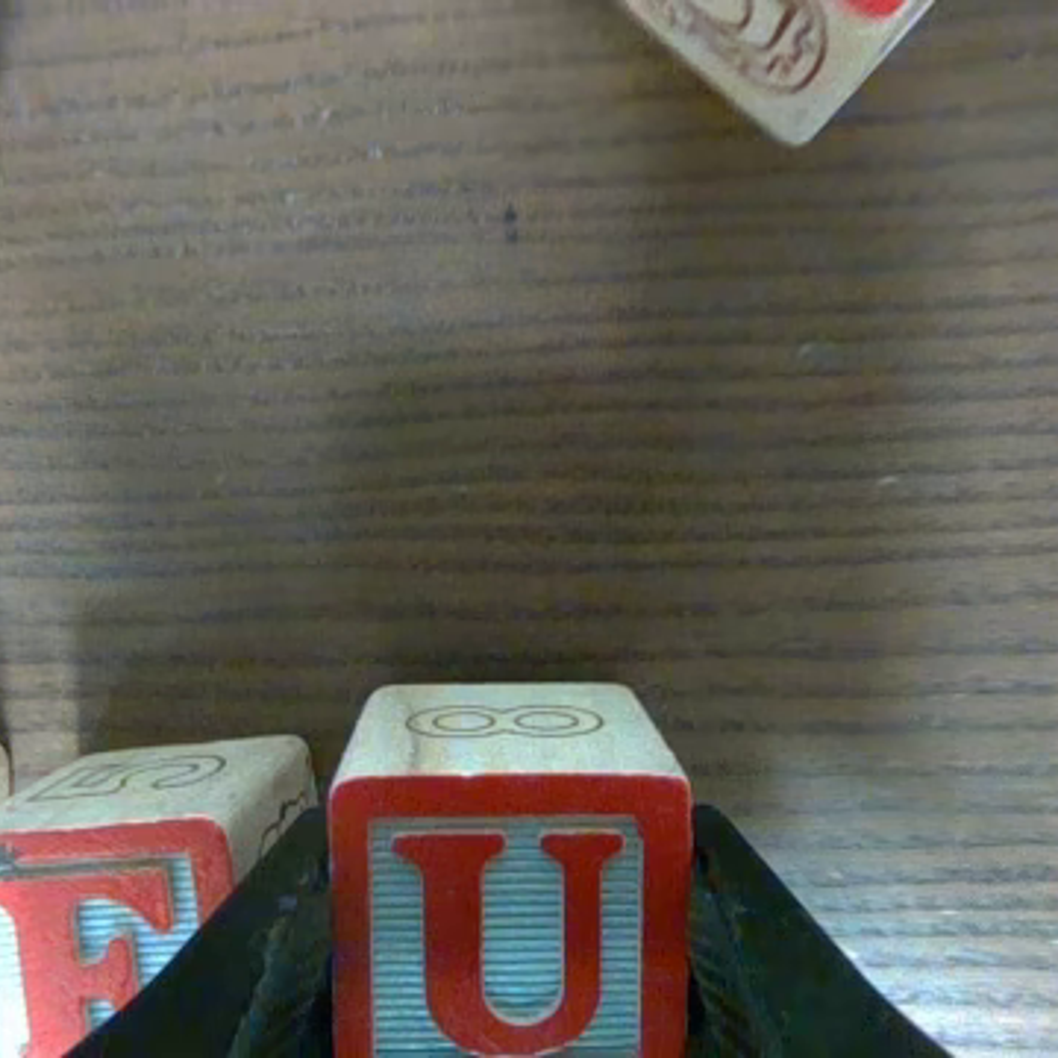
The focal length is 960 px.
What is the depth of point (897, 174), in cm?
10.9
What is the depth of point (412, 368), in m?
0.114
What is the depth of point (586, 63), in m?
0.111
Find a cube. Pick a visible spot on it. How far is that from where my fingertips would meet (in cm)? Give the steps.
Where the fingertips would meet: at (481, 868), depth ≈ 9.5 cm
Cube: at (506, 794), depth ≈ 7.8 cm
Ahead = object depth − fingertip depth = 7.8 − 9.5 = -1.7 cm
Right of the fingertips ≈ 0.2 cm
Down from the fingertips ≈ -1.2 cm
Distance = √(ahead² + right² + down²) = √((-1.7)² + 0.2² + (-1.2)²) = 2.1 cm
